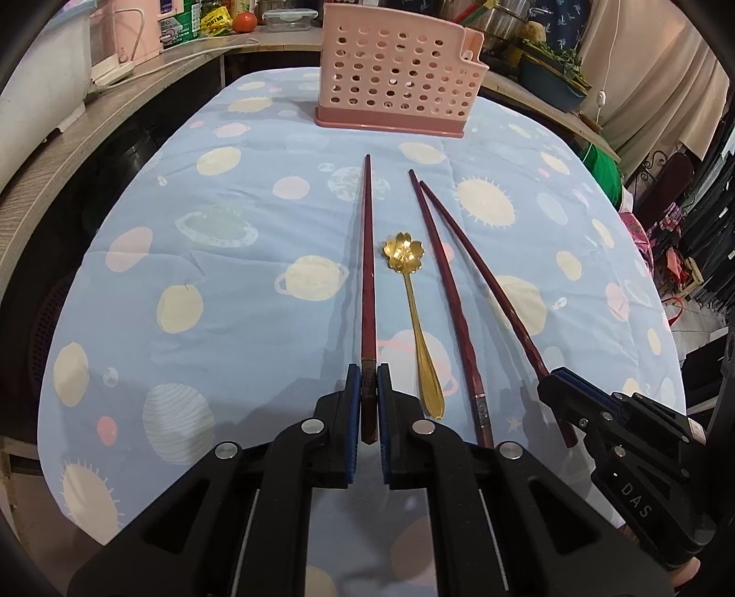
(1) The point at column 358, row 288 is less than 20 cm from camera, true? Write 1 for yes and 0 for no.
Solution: 1
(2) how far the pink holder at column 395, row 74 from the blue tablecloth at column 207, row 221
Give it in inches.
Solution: 9.0 in.
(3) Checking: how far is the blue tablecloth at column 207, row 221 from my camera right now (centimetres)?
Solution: 18.0 cm.
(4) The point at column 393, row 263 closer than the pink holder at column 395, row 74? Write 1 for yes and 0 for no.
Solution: 1
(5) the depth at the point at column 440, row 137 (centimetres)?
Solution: 28.8 cm.
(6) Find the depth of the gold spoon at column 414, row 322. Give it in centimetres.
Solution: 16.7 cm.
